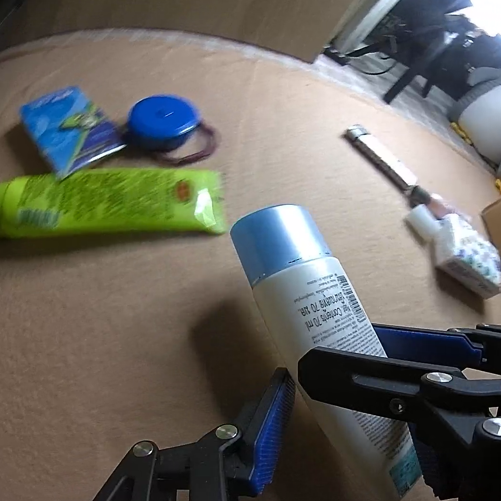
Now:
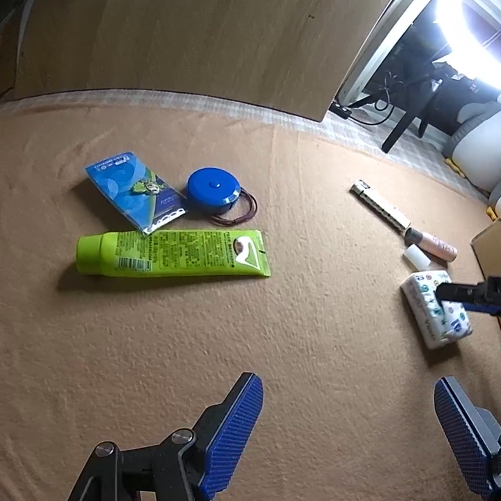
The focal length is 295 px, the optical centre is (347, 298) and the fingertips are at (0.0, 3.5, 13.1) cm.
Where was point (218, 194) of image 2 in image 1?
[167, 125]
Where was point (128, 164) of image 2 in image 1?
[69, 98]
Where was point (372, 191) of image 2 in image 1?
[370, 138]
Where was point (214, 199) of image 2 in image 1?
[160, 131]
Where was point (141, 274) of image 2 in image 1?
[46, 231]
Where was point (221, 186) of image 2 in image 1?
[173, 115]
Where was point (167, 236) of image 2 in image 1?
[89, 178]
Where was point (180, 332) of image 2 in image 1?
[89, 314]
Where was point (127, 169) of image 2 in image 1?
[66, 104]
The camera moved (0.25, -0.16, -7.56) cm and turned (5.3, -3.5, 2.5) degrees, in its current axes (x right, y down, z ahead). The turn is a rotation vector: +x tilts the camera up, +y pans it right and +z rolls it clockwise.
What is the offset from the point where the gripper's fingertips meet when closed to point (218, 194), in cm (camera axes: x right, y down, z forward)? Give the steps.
Match in image 1: (167, 125)
Lens distortion: too large to triangulate
Depth by eye ≈ 22.4 cm
Right of the camera ≈ -11.0 cm
Down from the camera ≈ -8.9 cm
Offset = (right, down, depth) - fingertips = (-11.0, -8.9, 22.4) - (0.0, 3.5, 13.1) = (-11.0, -12.4, 9.3) cm
Would the fingertips close on that exact spot? no
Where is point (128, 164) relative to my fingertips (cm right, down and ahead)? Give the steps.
Match in image 1: (69, 98)
Lens distortion: too large to triangulate
Depth by eye ≈ 19.6 cm
Right of the camera ≈ -20.3 cm
Down from the camera ≈ -12.5 cm
Offset = (right, down, depth) - fingertips = (-20.3, -12.5, 19.6) - (0.0, 3.5, 13.1) = (-20.3, -16.0, 6.5) cm
Would the fingertips close on that exact spot? no
